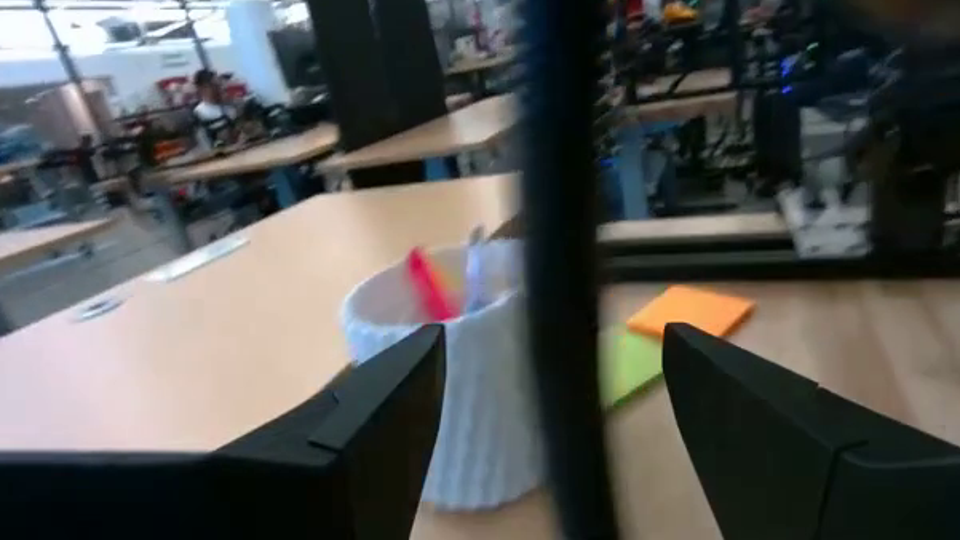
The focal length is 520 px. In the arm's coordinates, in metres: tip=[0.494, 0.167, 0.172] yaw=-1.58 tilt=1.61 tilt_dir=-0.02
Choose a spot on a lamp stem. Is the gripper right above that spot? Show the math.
Lamp stem: pixel (559, 253)
Going straight down, the gripper lands at: (562, 346)
Offset right in the image ≈ 0.003 m
Offset up in the image ≈ -0.005 m (as if seen from straight overhead; perspective puts the point's pixel above the landing spot)
Image right, in the arm's axes = (cos(yaw), sin(yaw)) = (cos(-1.58), sin(-1.58)) = (-0.009, -1.000)
Image up, in the arm's axes = (-sin(yaw), cos(yaw)) = (1.000, -0.009)
Move = offset right × image right + offset up × image up = 0.003 × (-0.009, -1.000) + (-0.005) × (1.000, -0.009) = (-0.005, -0.003) m
Goal = tip + move = (0.494, 0.167) + (-0.005, -0.003) = (0.489, 0.164) m
Length of the move = √((-0.005)² + (-0.003)²) = 0.006 m
Lined up (within 0.02 m)? 0.006 < 0.02, so yes
